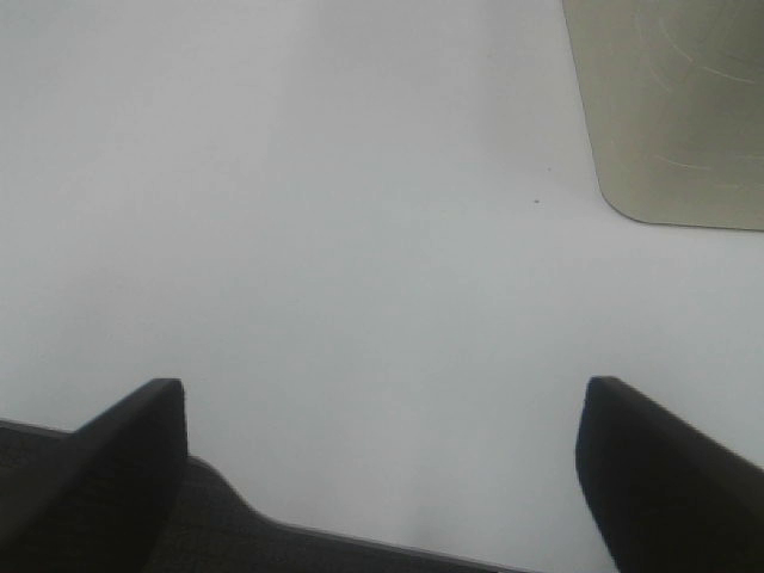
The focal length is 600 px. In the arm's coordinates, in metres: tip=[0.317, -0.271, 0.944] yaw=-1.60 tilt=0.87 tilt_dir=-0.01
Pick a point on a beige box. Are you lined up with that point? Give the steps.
Beige box: at (681, 108)
Spot straight below the gripper: (380, 531)
Error right in the image ≈ 0.168 m
Error up in the image ≈ 0.207 m
Image right, in the arm's axes = (cos(yaw), sin(yaw)) = (cos(-1.60), sin(-1.60)) = (-0.029, -1.000)
Image up, in the arm's axes = (-sin(yaw), cos(yaw)) = (1.000, -0.029)
Move = error right * image right + error up * image up = 0.168 * (-0.029, -1.000) + 0.207 * (1.000, -0.029) = (0.202, -0.174) m
Goal = tip + move = (0.317, -0.271) + (0.202, -0.174) = (0.519, -0.445) m
Length of the move = sqrt(0.202^2 + (-0.174)^2) = 0.267 m
Lined up (within 0.02 m)? 0.267 >= 0.02, so no
